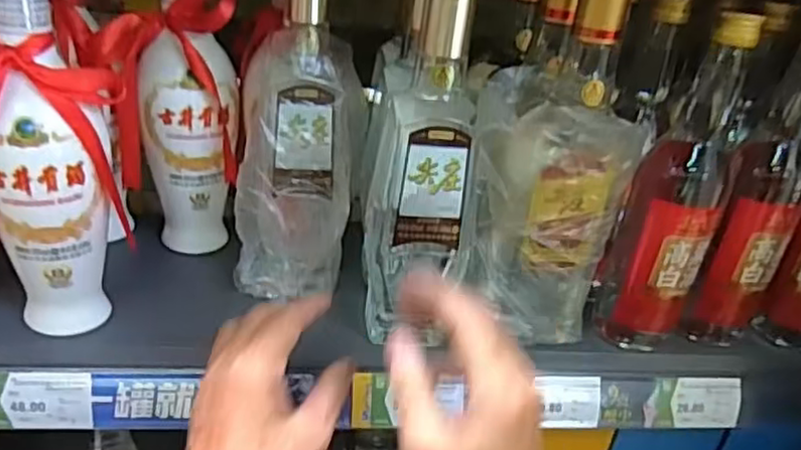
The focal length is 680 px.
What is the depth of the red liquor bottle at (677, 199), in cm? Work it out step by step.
Opposite edges: (743, 12), (626, 345)
Physical size: about 26.5 cm
Size in the image = sqrt((743 - 626)^2 + (345 - 12)^2) = 353 px
Distance from the camera = focal length * physical size / size in the image = 680 * 26.5 / 353 = 51.0 cm
